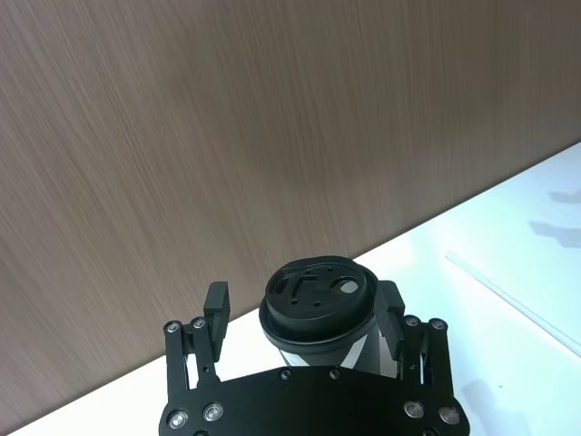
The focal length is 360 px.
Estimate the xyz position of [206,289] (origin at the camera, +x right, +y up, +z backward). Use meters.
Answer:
(-0.092, -0.076, -0.395)

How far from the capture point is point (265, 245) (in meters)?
0.41

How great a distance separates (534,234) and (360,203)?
0.678 ft

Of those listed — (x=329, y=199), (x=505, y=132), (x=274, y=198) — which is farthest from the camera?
(x=505, y=132)

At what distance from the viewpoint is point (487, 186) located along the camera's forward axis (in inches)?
21.46

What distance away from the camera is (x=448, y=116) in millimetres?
471

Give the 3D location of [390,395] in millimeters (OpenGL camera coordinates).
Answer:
(35, -60, -121)

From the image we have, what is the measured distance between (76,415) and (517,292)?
45.3 cm

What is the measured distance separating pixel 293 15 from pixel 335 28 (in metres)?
0.05

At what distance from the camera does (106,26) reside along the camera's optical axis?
29.0 cm

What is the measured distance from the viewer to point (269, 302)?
0.25 meters

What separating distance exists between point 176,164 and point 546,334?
36.0 centimetres

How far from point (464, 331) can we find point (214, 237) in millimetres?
259

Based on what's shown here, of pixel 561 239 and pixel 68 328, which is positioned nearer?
pixel 68 328

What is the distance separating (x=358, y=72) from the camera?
397 mm

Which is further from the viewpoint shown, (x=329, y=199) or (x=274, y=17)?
(x=329, y=199)

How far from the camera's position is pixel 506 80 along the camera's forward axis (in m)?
0.49

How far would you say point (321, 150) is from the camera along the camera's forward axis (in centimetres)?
40.7

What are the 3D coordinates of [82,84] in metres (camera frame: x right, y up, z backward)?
(-0.173, 0.113, -0.295)

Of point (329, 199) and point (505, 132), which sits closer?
point (329, 199)

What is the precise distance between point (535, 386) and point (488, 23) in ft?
1.40

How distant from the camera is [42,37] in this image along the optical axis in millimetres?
275

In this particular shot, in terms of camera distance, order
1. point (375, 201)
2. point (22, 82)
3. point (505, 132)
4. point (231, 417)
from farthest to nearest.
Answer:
point (505, 132) > point (375, 201) > point (22, 82) > point (231, 417)
